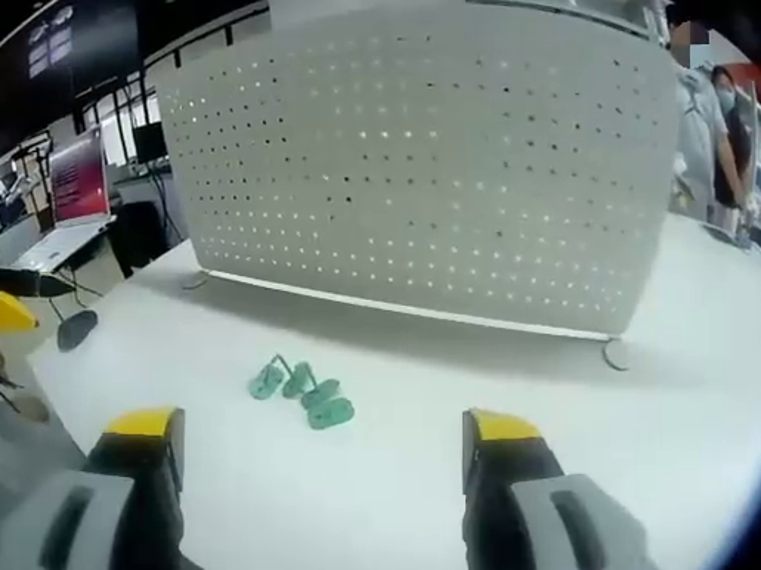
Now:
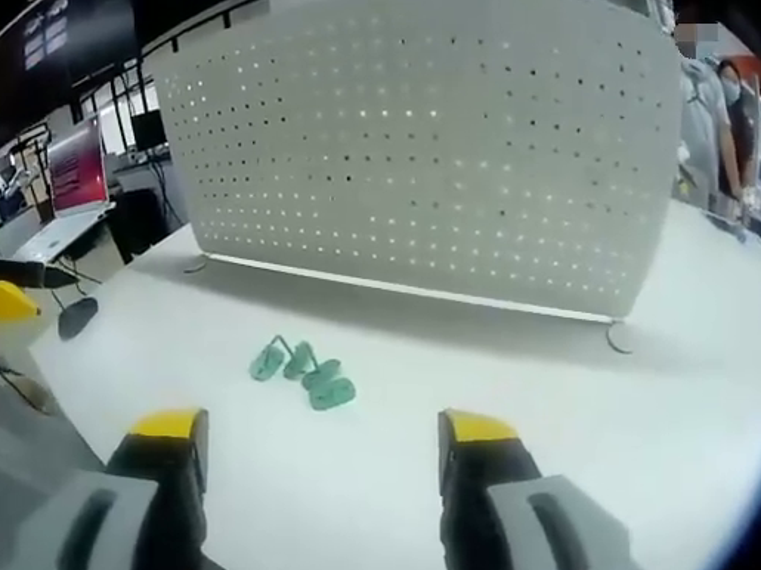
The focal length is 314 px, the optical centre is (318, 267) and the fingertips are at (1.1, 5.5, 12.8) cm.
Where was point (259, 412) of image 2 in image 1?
[258, 430]
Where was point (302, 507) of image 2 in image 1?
[300, 523]
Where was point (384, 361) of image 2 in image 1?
[383, 380]
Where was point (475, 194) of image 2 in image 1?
[472, 214]
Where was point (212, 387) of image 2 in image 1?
[209, 403]
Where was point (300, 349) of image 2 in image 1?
[299, 368]
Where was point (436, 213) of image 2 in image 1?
[434, 233]
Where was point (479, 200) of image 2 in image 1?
[477, 220]
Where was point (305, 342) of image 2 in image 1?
[305, 362]
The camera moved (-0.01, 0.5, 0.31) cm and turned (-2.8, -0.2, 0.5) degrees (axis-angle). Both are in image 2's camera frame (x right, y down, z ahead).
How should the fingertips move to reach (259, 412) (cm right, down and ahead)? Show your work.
Same point in image 1: (258, 430)
Lens distortion: too large to triangulate
Estimated depth ≈ 28.0 cm
Right of the camera ≈ -5.8 cm
Down from the camera ≈ 14.3 cm
Offset = (right, down, depth) - fingertips = (-5.8, 14.3, 28.0) - (1.1, 5.5, 12.8) = (-6.9, 8.8, 15.2) cm
Would closing now pinch that exact spot? no
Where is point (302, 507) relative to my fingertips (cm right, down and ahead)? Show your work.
Same point in image 1: (300, 523)
Lens distortion: too large to triangulate
Estimated depth ≈ 19.4 cm
Right of the camera ≈ -1.3 cm
Down from the camera ≈ 19.0 cm
Offset = (right, down, depth) - fingertips = (-1.3, 19.0, 19.4) - (1.1, 5.5, 12.8) = (-2.4, 13.5, 6.6) cm
Would closing now pinch that exact spot? no
